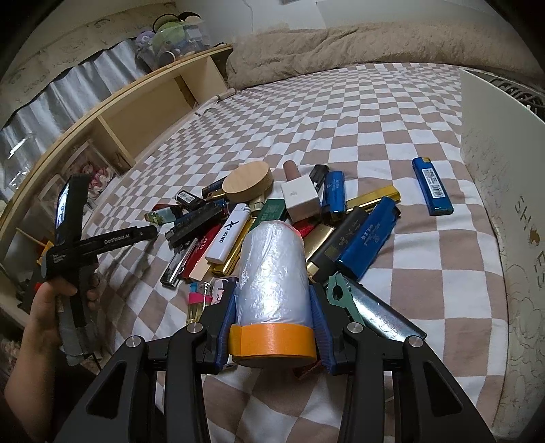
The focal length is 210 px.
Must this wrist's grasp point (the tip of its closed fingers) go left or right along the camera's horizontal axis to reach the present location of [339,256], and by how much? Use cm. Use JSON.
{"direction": "right", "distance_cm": 4.7}

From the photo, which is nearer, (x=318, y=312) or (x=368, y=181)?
(x=318, y=312)

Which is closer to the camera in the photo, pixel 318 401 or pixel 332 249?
pixel 318 401

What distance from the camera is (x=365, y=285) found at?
138 mm

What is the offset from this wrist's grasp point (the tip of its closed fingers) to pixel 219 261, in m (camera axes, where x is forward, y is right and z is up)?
(0.058, -0.051, 0.012)

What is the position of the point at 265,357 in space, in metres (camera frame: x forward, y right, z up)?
(0.076, -0.004, -0.050)

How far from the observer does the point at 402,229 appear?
152 millimetres

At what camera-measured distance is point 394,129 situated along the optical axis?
9.69 inches

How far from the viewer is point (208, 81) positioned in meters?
0.90

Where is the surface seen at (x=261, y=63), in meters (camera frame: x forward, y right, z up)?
(0.766, -0.065, 0.823)

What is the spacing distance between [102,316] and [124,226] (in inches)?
8.05

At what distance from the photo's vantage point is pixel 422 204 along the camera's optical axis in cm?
15.7

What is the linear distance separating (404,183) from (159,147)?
0.78m

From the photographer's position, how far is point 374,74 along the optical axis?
1.582 ft

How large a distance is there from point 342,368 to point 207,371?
1.94 inches

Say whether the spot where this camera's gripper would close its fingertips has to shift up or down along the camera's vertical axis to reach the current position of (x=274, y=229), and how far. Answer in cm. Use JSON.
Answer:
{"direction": "up", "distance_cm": 3.9}

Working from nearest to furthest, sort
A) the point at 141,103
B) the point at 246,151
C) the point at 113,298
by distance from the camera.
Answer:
the point at 113,298 → the point at 246,151 → the point at 141,103

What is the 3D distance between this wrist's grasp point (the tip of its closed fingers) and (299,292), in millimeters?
31

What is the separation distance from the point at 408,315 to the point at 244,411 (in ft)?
0.41

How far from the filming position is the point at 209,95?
979 millimetres

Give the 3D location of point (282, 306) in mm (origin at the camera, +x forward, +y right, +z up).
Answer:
(92, 4, -33)

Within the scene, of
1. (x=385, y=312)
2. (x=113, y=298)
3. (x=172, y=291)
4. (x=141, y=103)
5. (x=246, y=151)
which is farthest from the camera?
(x=141, y=103)

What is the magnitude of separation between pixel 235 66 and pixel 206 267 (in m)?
1.11

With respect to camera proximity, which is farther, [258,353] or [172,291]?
[172,291]

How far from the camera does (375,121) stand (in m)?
0.28

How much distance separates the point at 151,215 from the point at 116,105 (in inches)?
24.91

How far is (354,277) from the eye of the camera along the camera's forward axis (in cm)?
14.1
